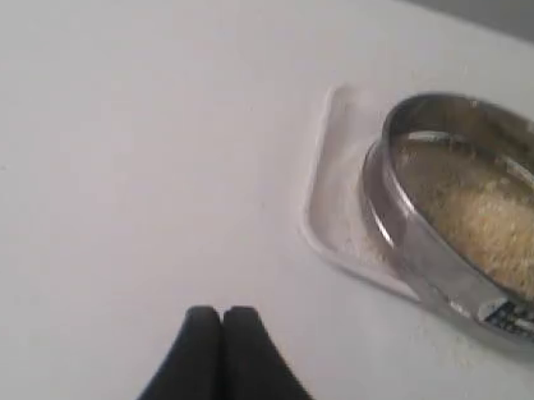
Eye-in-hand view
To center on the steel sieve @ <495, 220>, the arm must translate right.
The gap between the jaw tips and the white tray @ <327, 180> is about three hundred fifty-four millimetres.
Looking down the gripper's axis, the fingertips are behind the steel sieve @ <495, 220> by three hundred sixteen millimetres.
